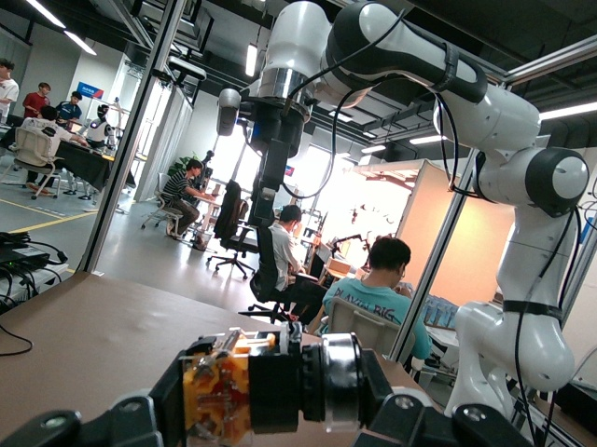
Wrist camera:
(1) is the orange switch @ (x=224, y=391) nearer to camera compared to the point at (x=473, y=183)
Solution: yes
